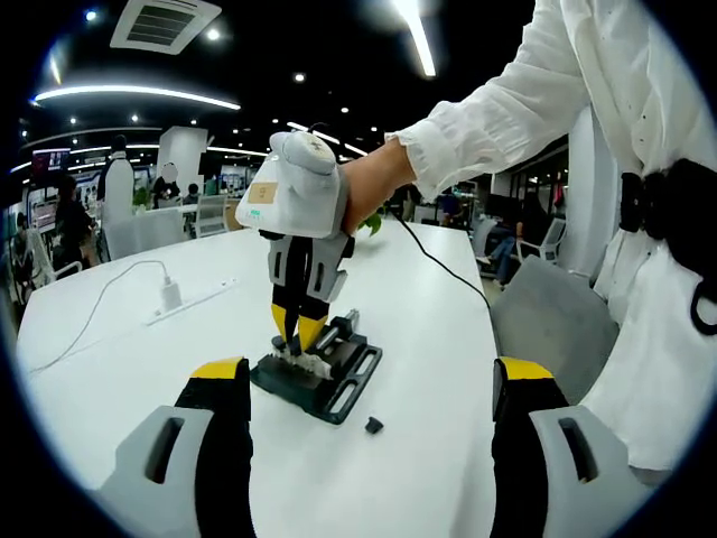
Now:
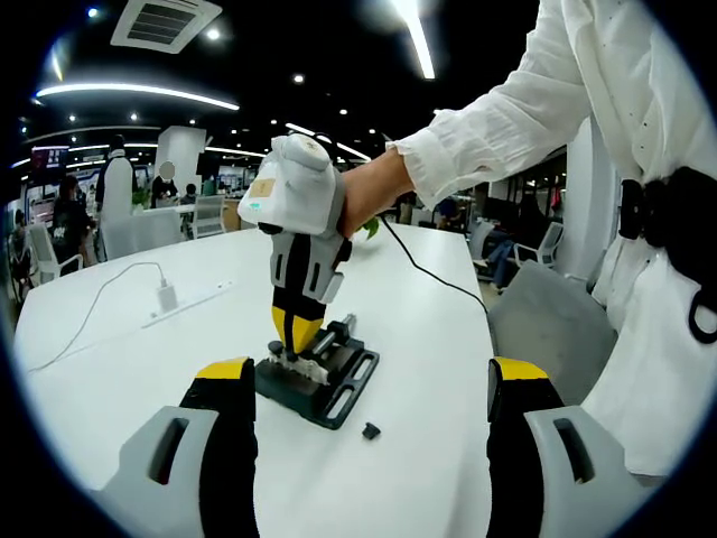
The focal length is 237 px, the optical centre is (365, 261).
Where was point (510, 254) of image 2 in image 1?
[513, 251]
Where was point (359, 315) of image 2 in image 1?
[362, 310]
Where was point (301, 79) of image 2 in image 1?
[302, 77]
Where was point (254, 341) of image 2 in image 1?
[258, 338]
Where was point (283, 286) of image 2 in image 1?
[283, 284]
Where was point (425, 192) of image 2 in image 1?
[427, 182]
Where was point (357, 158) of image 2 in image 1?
[360, 156]
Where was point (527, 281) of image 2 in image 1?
[529, 277]
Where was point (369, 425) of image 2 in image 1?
[372, 419]
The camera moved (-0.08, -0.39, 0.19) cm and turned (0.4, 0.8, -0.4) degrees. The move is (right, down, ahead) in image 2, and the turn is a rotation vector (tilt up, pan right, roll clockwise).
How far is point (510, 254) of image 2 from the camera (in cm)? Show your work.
In image 1: (513, 251)
Lens distortion: too large to triangulate
Estimated depth ~ 225.8 cm
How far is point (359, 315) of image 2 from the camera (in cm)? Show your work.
In image 1: (362, 310)
Lens distortion: small
With the camera's turn undone = (362, 310) rotated by (-0.4, -0.8, 0.4) degrees = (358, 312)
Parallax in y = 312 - 315 = -3 px, too small to triangulate
Estimated depth ~ 46.7 cm
